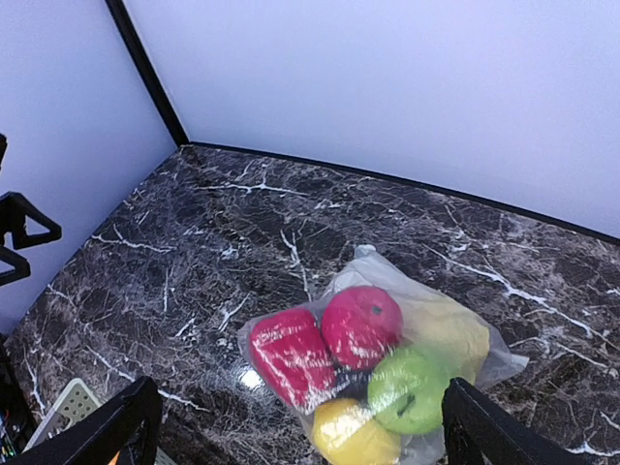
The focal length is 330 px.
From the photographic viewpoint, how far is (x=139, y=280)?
54.7 cm

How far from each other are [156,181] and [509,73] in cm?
75.9

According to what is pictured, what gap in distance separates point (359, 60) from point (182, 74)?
1.487ft

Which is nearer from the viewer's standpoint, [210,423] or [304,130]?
[210,423]

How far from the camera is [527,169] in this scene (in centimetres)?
42.0

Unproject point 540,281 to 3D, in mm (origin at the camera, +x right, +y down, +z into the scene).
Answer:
(328, 66, 371)

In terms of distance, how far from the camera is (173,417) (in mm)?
369

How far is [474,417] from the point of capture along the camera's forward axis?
73mm

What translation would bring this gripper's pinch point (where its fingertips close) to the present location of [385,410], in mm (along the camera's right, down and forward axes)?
(65, 85, 134)

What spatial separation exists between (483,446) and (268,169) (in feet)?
2.117

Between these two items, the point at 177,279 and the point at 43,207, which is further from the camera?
the point at 43,207

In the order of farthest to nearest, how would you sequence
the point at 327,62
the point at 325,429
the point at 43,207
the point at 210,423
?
1. the point at 43,207
2. the point at 327,62
3. the point at 210,423
4. the point at 325,429

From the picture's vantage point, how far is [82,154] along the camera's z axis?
66.1 centimetres

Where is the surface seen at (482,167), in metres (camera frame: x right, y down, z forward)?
(0.289, -0.106, 0.468)

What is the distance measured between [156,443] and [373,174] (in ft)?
1.839

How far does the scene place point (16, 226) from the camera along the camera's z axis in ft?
0.928

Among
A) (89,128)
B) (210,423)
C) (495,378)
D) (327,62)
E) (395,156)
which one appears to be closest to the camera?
(495,378)

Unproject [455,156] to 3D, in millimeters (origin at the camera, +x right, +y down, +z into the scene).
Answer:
(249, -124, 486)

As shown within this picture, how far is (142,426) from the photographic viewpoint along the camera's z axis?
0.081m

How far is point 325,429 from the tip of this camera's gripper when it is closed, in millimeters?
182

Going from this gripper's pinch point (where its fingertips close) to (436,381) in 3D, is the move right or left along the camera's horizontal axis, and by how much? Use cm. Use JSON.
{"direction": "right", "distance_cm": 10.5}

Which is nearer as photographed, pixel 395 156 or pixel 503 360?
pixel 503 360

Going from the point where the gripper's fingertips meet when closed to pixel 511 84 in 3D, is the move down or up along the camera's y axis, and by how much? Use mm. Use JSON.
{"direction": "up", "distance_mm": 252}

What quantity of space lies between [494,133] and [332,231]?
0.294 m

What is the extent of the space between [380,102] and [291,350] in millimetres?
406

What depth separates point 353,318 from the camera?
0.272 meters

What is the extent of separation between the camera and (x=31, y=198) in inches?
22.57
